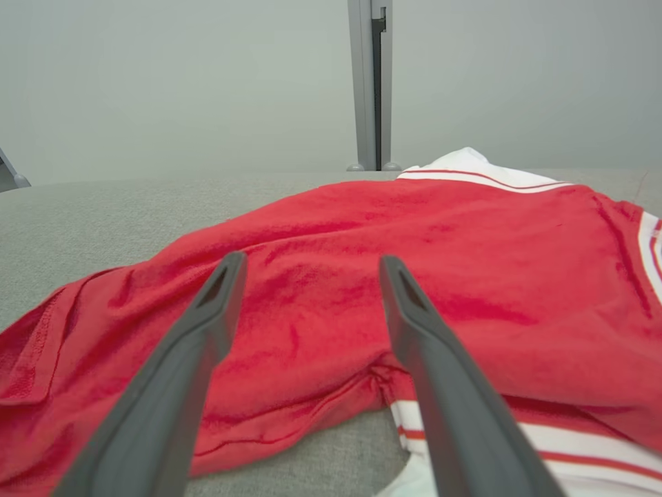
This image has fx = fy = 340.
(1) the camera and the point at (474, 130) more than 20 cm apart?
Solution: yes
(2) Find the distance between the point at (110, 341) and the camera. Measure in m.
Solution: 0.182 m
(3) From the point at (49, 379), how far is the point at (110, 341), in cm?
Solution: 3.5 cm
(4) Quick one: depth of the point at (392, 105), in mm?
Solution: 594 mm
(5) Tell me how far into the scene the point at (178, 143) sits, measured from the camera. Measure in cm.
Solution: 72.5 cm
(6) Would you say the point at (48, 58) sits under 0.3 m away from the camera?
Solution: no
